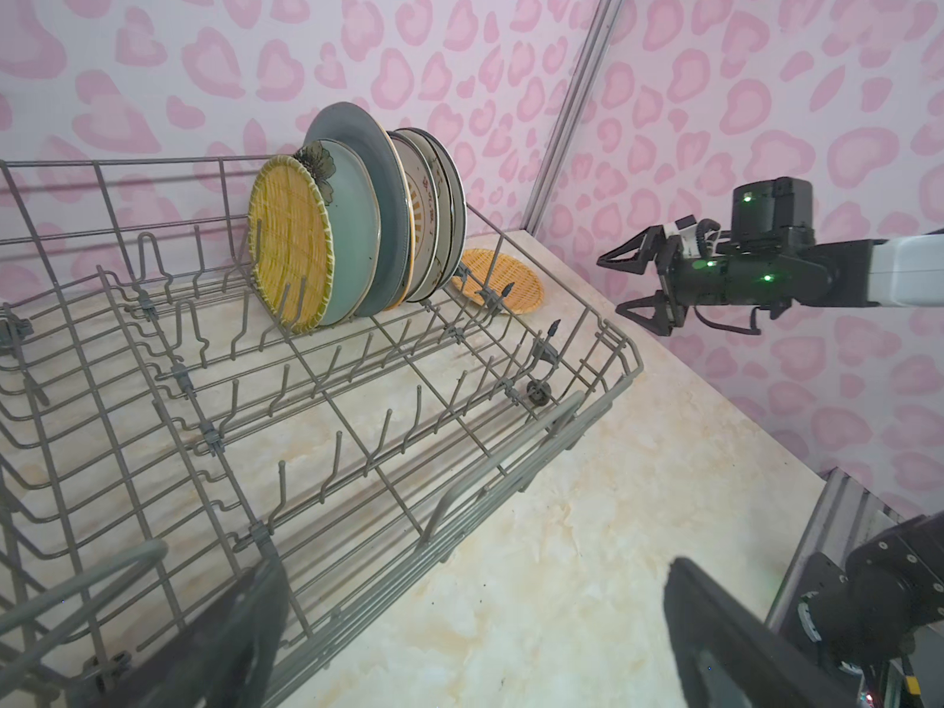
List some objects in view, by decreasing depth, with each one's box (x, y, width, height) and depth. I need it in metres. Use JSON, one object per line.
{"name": "yellow woven plate", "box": [451, 249, 93, 65], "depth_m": 0.716}
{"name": "yellow woven plate", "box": [248, 155, 86, 178], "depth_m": 0.447}
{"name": "light blue plate", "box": [296, 139, 85, 187], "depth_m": 0.444}
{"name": "dark gray plate", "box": [305, 102, 107, 215], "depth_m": 0.428}

